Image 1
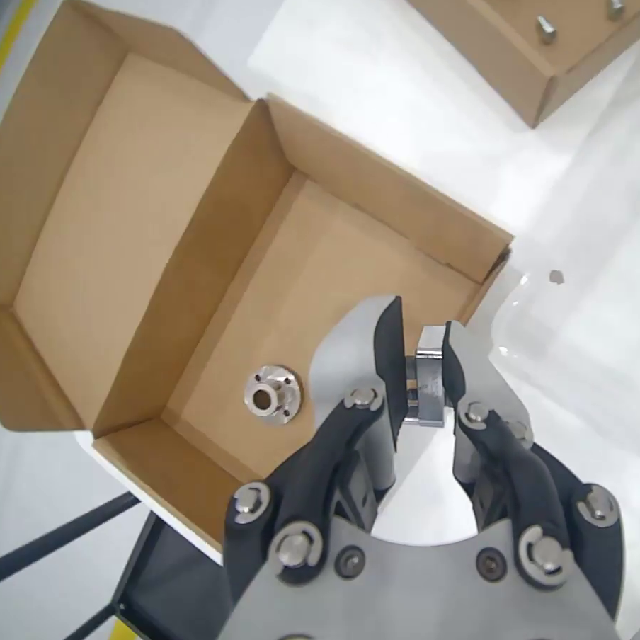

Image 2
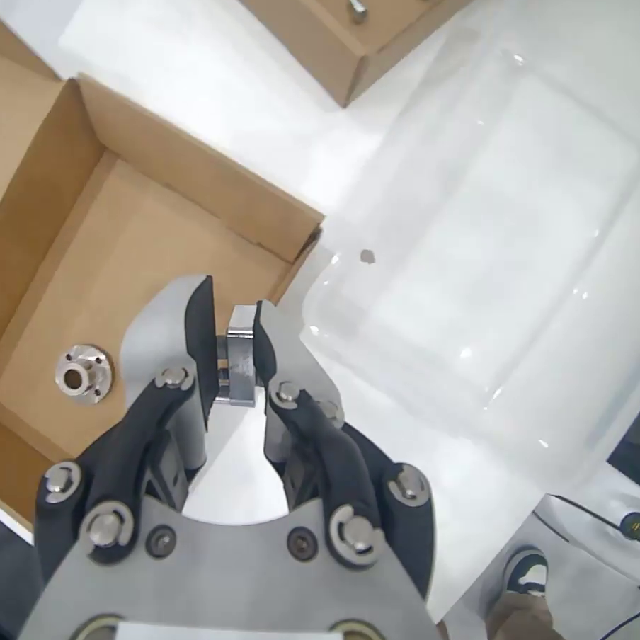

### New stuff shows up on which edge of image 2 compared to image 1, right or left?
right

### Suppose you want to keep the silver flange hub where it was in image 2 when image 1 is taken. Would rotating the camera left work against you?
yes

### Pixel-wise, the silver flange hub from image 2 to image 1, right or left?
right

